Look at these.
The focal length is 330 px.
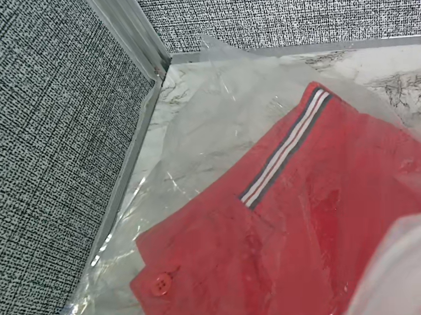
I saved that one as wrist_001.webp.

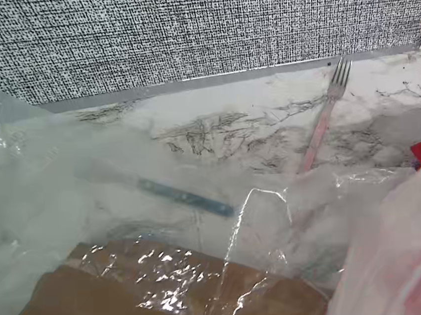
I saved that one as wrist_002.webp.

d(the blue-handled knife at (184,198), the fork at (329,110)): 8.7 inches
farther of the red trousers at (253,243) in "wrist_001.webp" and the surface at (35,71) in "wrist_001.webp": the surface at (35,71) in "wrist_001.webp"
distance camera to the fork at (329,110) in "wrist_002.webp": 17.5 inches
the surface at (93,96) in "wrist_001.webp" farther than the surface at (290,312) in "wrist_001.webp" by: 12.8 inches
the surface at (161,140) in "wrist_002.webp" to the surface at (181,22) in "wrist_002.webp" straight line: 6.1 inches
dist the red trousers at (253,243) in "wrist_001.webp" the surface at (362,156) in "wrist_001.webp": 4.3 inches
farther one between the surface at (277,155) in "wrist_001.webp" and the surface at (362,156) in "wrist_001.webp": the surface at (277,155) in "wrist_001.webp"
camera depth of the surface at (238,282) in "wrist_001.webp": 9.6 inches
